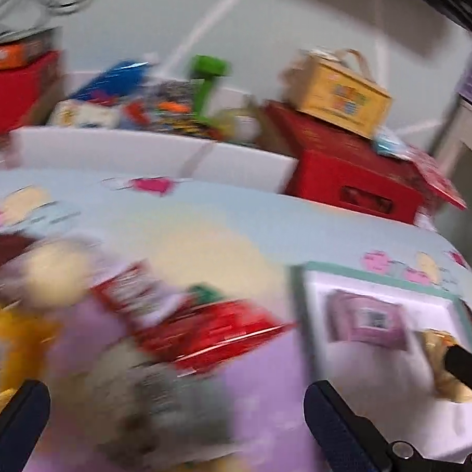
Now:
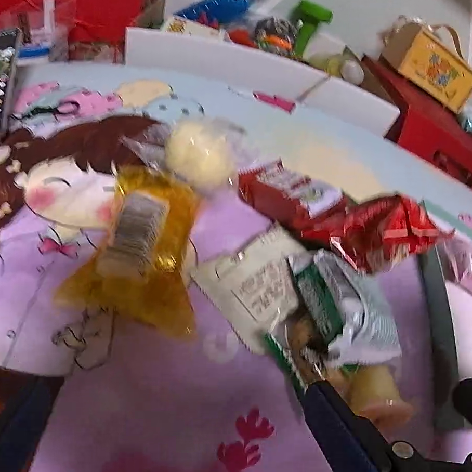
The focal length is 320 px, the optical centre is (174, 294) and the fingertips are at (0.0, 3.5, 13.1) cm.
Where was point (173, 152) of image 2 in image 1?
[31, 280]
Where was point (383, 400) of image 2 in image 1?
out of view
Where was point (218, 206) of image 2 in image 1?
[80, 319]
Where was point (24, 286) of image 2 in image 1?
out of view
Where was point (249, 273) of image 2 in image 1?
[100, 384]
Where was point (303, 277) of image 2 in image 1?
[141, 387]
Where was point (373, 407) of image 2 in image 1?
out of view
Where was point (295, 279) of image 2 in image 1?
[137, 389]
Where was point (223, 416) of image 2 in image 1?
out of view
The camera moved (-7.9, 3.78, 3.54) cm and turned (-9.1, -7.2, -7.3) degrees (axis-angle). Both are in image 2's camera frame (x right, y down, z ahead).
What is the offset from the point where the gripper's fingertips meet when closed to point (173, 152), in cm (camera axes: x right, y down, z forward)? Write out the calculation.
In image 1: (31, 280)
Lens distortion: too large to triangulate
Depth ~ 20.5 cm
Right of the camera ~ -0.1 cm
Down from the camera ~ -9.8 cm
From the fingertips = (right, down, depth) - fingertips = (-0.1, -9.8, 20.5) - (0.0, 3.5, 13.1) = (-0.1, -13.3, 7.4) cm
Would closing now pinch that exact spot? no
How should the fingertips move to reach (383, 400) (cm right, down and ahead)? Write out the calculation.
In image 1: out of view, so can't triangulate
Depth ~ 14.9 cm
Right of the camera ~ 12.1 cm
Down from the camera ~ 6.1 cm
From the fingertips = (right, down, depth) - fingertips = (12.1, 6.1, 14.9) - (0.0, 3.5, 13.1) = (12.1, 2.6, 1.8) cm
Would closing now pinch that exact spot? no
